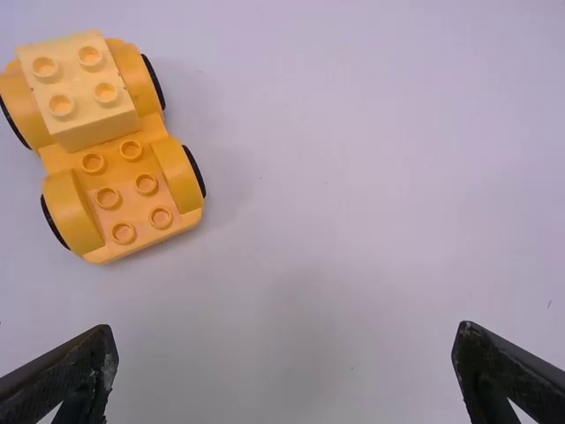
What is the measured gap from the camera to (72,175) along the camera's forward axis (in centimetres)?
13.5

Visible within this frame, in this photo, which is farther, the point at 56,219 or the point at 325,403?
the point at 325,403

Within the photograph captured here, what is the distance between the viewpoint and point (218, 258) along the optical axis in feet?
0.556

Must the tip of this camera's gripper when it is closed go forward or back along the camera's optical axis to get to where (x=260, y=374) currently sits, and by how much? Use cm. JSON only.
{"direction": "forward", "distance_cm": 6.8}

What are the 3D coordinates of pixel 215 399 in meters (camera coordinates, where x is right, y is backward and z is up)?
(-0.031, -0.156, -0.083)

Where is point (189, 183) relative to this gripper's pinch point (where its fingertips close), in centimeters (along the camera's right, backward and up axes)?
(-4.0, -4.9, 4.8)

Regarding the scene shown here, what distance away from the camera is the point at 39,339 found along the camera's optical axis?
0.144 metres

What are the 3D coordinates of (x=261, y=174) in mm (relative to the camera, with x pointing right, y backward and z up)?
(-12, -184, 22)

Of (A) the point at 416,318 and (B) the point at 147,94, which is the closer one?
(B) the point at 147,94

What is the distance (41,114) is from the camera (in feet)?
0.435

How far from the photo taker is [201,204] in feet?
0.498

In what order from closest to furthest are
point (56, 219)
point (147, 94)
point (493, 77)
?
point (56, 219) < point (147, 94) < point (493, 77)

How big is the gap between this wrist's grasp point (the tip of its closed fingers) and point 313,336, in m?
0.084

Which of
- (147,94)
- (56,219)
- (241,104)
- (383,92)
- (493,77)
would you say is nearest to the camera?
(56,219)

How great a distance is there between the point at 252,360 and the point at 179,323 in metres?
0.039

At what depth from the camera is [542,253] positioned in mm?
221

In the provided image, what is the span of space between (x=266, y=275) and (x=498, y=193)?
16.1 cm

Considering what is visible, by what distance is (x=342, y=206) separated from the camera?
0.192 meters

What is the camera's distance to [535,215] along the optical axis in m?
0.226

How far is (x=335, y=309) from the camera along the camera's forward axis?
0.179 metres

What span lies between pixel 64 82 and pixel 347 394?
18.5cm

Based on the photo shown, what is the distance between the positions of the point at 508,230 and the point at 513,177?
0.038 m

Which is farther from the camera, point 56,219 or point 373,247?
point 373,247

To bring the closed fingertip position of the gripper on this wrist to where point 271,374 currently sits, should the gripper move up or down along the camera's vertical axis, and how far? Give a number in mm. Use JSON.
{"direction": "down", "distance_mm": 41}

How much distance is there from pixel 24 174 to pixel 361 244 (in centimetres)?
16.8

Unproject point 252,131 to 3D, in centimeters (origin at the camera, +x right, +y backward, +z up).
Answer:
(-1.7, -18.8, 4.6)

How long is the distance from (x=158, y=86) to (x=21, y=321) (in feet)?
0.383
